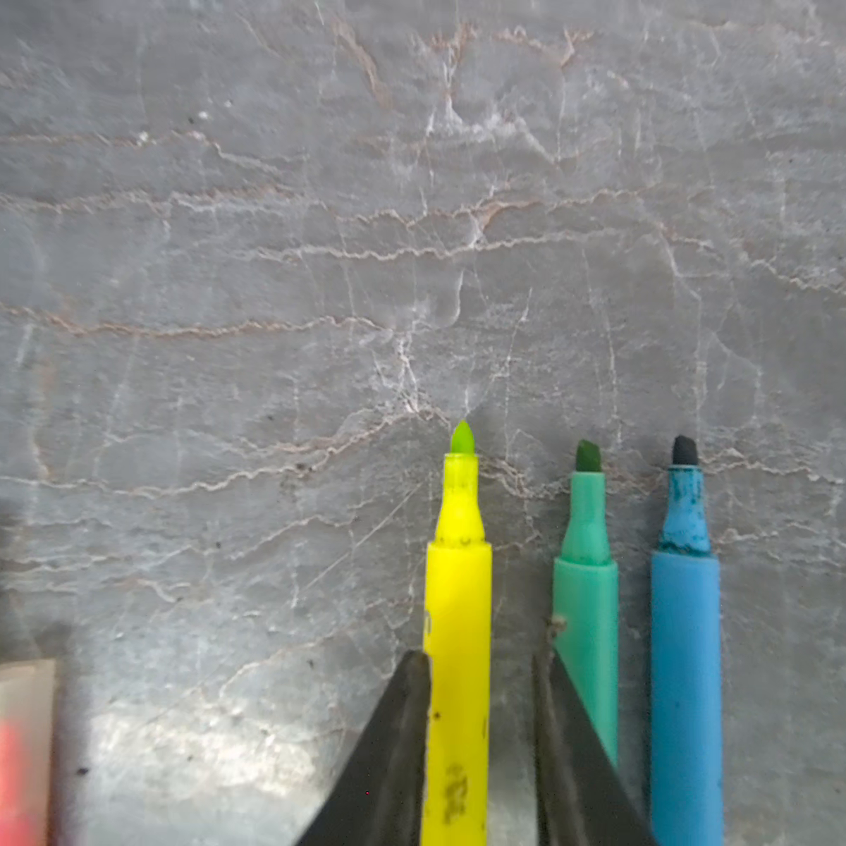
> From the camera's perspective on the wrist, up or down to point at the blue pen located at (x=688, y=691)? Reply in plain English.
To aim directly at the blue pen located at (x=688, y=691), the end effector must shift, in its own camera frame, down.
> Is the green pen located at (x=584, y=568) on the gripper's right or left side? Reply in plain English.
Horizontally, the green pen located at (x=584, y=568) is offset from the gripper to the right.
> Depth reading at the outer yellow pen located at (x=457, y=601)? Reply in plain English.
The estimated depth of the outer yellow pen located at (x=457, y=601) from the camera is 10.2 centimeters.
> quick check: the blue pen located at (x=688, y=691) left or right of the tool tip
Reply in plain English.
Aligning the TCP with the blue pen located at (x=688, y=691) requires a shift to the right.
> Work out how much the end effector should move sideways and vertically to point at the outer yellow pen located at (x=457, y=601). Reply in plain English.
The planar move that aligns the end effector with the outer yellow pen located at (x=457, y=601) is 0.3 centimeters left and 0.7 centimeters up.
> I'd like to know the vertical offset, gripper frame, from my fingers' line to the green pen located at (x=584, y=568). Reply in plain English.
In the wrist camera image, the vertical offset of the green pen located at (x=584, y=568) from the gripper's pointing line is 0.9 centimeters up.
